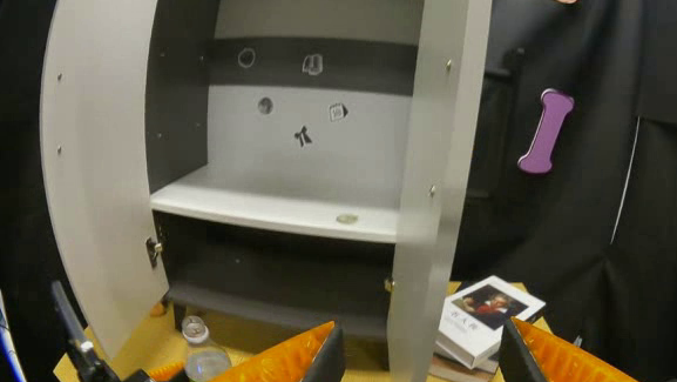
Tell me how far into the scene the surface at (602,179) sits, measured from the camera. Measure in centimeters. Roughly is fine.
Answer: about 91 cm
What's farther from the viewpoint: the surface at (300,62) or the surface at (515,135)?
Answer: the surface at (515,135)
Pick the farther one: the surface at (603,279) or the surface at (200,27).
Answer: the surface at (603,279)
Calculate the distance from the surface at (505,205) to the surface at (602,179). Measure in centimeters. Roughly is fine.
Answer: about 36 cm
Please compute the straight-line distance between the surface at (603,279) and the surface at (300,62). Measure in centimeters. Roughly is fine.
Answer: about 123 cm
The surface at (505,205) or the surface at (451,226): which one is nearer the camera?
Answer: the surface at (451,226)
